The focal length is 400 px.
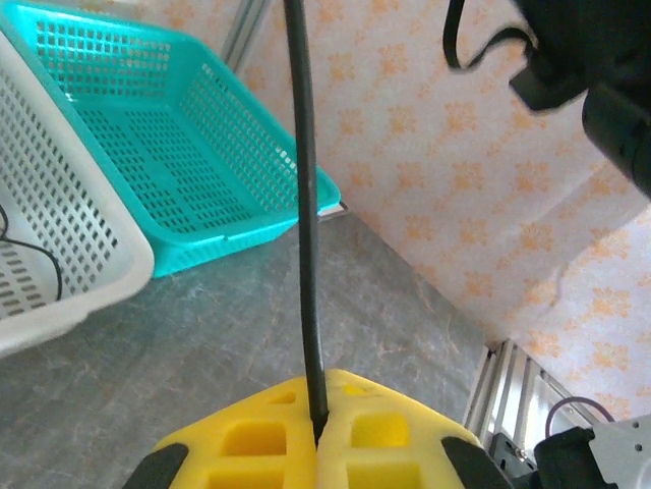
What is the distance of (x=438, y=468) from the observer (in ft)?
0.184

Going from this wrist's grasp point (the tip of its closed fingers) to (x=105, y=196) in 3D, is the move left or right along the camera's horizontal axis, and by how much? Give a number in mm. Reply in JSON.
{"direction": "left", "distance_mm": 168}

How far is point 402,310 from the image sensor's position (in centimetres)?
58.7

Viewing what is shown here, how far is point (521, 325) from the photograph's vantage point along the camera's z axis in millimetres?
675

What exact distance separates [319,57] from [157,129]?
12.42 inches

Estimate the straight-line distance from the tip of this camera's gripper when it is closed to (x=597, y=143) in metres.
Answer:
0.176

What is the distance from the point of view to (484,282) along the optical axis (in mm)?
683

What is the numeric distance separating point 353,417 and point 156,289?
370mm

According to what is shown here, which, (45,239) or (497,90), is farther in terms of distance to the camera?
(497,90)

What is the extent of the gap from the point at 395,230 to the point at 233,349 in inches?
16.73

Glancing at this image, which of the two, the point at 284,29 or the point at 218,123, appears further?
the point at 284,29

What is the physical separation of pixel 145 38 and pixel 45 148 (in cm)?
27.4

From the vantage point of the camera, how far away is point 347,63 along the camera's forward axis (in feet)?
2.226

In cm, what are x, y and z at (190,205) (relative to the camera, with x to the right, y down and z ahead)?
(-16.2, -5.0, 49.7)

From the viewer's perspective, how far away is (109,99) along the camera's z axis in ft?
1.763

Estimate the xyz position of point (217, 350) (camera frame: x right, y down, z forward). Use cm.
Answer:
(-10.1, 10.3, 38.9)

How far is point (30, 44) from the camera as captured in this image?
0.438m

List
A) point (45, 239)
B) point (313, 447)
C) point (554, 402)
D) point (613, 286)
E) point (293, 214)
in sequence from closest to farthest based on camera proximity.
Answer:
point (313, 447)
point (45, 239)
point (293, 214)
point (613, 286)
point (554, 402)

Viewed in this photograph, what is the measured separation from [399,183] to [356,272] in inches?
8.04

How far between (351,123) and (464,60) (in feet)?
0.684

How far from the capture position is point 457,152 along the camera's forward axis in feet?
2.089

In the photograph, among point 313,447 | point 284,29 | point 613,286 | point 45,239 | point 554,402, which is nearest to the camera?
point 313,447

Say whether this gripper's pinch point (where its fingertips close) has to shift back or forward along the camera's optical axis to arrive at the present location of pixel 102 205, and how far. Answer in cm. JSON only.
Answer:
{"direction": "forward", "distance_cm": 21.3}

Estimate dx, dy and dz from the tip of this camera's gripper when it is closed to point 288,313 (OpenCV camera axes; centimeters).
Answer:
(-3.9, 4.5, 37.5)

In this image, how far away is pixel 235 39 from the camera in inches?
29.12

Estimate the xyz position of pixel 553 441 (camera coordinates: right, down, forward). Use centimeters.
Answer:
(22.2, 18.7, 37.7)
